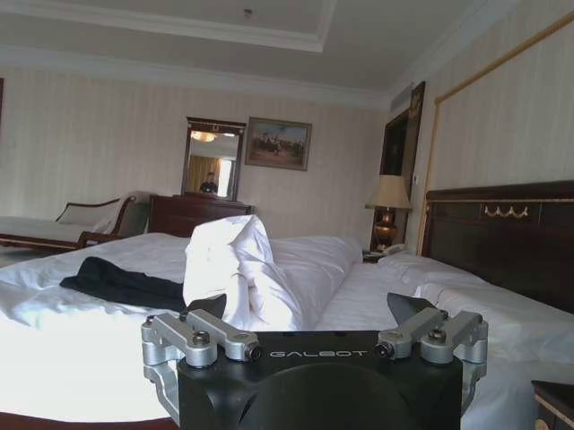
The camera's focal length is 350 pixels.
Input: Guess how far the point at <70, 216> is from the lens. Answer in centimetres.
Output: 428.5
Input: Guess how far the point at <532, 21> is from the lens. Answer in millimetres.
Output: 1863
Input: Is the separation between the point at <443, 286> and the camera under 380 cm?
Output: Yes
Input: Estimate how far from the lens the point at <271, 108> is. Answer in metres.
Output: 4.394
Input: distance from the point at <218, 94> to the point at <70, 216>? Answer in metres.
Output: 2.342
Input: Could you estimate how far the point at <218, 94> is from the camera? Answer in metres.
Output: 4.370
